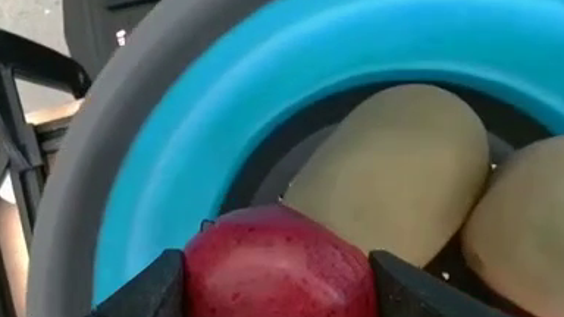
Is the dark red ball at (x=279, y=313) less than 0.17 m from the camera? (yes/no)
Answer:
yes
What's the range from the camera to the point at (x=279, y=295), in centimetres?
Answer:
I'd estimate 8.8 cm.
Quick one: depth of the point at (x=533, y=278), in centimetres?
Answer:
12.3 cm.
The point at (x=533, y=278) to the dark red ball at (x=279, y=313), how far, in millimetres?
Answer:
I get 73 mm.
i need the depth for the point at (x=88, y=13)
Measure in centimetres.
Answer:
That's 69.4 cm.
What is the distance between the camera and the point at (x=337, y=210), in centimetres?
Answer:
It's roughly 13.3 cm from the lens.
